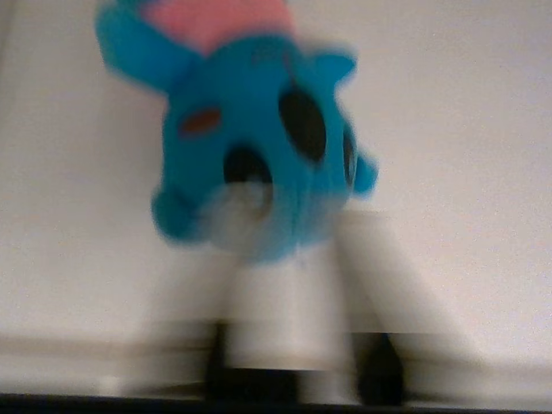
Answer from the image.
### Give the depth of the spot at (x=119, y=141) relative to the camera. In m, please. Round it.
0.22 meters

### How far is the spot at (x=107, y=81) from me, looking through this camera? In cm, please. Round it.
22 centimeters

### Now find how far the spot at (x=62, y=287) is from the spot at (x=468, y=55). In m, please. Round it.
0.33 meters

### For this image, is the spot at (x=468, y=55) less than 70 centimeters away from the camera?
yes

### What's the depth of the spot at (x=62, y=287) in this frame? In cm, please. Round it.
20 centimeters

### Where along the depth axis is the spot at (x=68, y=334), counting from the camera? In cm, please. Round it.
20 centimeters

